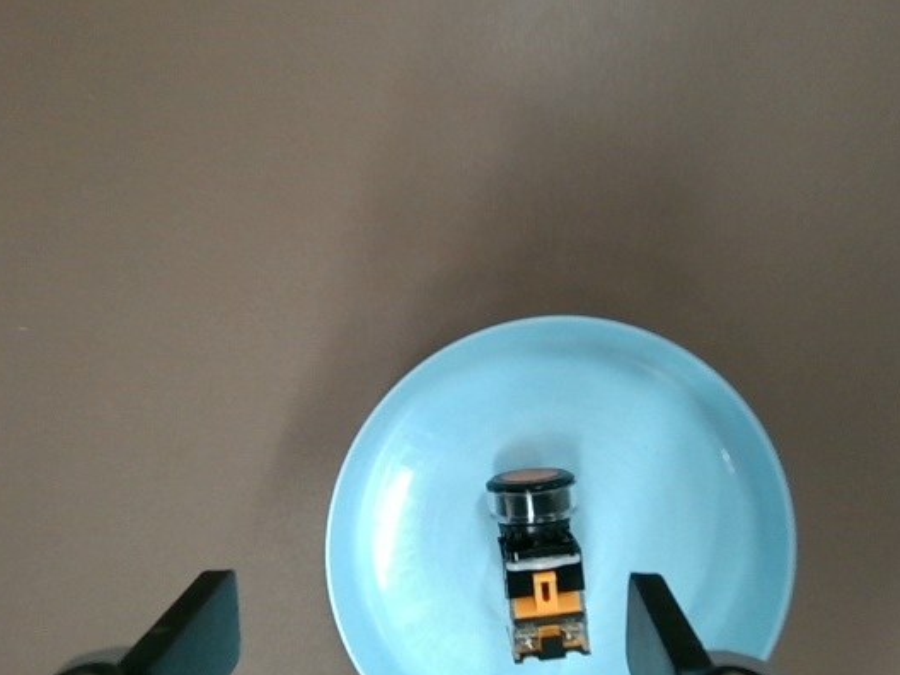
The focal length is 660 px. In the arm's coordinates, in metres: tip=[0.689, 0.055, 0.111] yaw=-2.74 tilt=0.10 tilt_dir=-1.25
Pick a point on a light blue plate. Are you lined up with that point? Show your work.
Light blue plate: at (600, 399)
Going straight down, the gripper lands at: (449, 516)
Error right in the picture ≈ 0.062 m
Error up in the picture ≈ 0.046 m
Picture right, in the arm's axes = (cos(yaw), sin(yaw)) = (cos(-2.74), sin(-2.74)) = (-0.920, -0.391)
Picture up, in the arm's axes = (-sin(yaw), cos(yaw)) = (0.391, -0.920)
Move = error right × picture right + error up × picture up = 0.062 × (-0.920, -0.391) + 0.046 × (0.391, -0.920) = (-0.039, -0.067) m
New position = tip + move = (0.689, 0.055) + (-0.039, -0.067) = (0.650, -0.012) m
Distance to move = √((-0.039)² + (-0.067)²) = 0.078 m
Lined up (within 0.02 m)? 0.078 ≥ 0.02, so no
